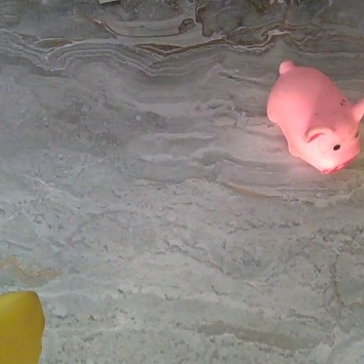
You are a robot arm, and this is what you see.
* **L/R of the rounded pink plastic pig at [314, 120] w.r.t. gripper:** right
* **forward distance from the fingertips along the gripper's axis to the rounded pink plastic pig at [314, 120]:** 0.084 meters
